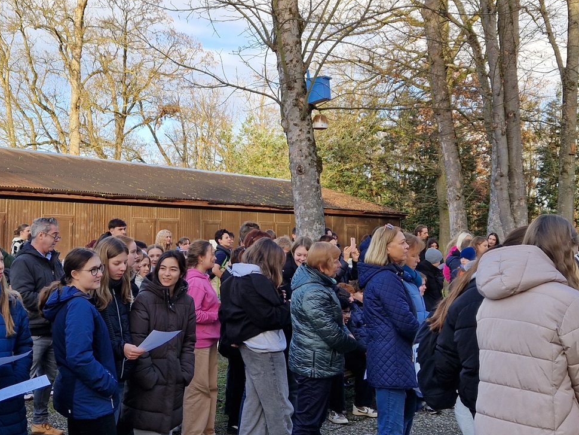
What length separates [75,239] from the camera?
20.2 metres

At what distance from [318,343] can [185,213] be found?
59.9 feet

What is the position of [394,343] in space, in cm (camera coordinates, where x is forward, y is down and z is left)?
(529, 85, -71)

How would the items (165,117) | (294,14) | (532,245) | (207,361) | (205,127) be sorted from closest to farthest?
(532,245) → (207,361) → (294,14) → (165,117) → (205,127)

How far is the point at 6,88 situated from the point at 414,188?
1737cm

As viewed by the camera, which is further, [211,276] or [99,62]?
[99,62]

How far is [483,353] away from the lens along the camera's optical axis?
3.42m

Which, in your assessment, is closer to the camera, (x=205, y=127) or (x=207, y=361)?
(x=207, y=361)

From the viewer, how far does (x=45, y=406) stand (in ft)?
24.7

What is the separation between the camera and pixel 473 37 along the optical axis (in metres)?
18.0

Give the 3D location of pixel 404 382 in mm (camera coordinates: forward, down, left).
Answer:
(5268, 1108, -774)

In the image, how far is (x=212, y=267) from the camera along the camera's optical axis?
7.49 meters

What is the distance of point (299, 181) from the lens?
11374mm

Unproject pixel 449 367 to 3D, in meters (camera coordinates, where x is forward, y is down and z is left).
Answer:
(4.34, 0.83, -0.89)

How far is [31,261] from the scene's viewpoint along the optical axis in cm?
731

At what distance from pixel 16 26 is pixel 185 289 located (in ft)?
91.4

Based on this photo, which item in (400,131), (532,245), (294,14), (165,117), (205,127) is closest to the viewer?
(532,245)

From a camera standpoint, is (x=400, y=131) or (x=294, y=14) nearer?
(x=294, y=14)

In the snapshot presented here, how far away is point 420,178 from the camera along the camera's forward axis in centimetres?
3176

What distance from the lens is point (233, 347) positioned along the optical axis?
6925 mm

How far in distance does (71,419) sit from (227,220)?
2065 centimetres

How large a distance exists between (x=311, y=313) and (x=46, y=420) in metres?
3.48

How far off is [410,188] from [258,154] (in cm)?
1458
